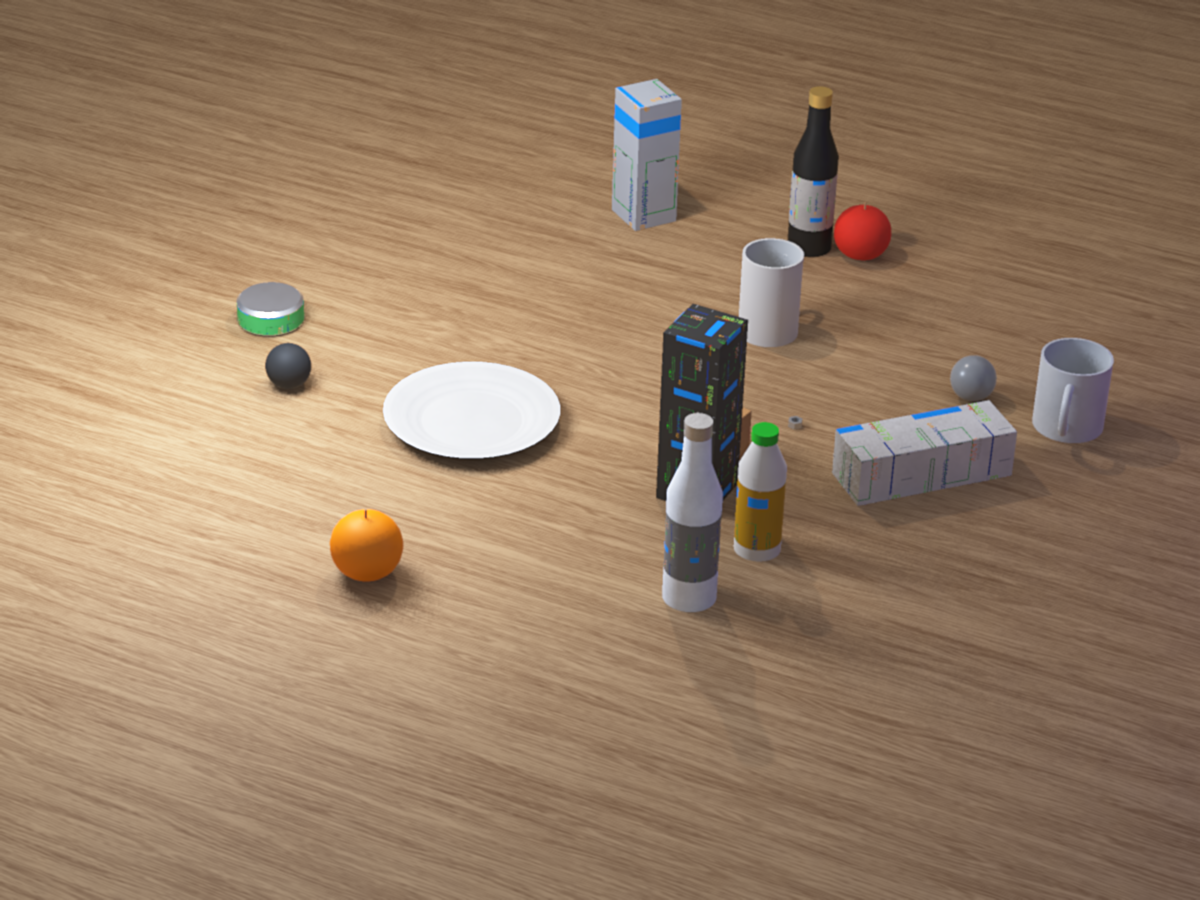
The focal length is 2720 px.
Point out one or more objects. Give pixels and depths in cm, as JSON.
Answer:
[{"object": "bottle", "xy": [814, 179], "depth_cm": 357.5}]

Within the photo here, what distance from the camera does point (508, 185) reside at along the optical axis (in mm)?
3788

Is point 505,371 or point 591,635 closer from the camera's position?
point 591,635

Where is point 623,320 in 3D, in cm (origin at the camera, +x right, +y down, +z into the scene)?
(3.0, -16.7, 349.2)

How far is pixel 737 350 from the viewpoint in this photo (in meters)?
3.06

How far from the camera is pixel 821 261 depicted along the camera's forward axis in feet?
11.92

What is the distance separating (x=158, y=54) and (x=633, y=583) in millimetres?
1495

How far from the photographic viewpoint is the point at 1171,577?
305.5 centimetres

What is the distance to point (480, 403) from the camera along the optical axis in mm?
3312

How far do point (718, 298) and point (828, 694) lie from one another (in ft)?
2.70

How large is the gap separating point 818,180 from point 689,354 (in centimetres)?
62.7

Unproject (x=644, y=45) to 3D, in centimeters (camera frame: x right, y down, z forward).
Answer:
(6.8, -62.2, 417.6)

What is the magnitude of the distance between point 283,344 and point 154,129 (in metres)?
0.72

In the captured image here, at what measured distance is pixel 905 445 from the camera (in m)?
3.15

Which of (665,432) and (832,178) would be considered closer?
(665,432)

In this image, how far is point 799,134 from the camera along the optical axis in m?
3.94

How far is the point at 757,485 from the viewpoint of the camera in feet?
9.86

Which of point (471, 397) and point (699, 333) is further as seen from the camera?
point (471, 397)
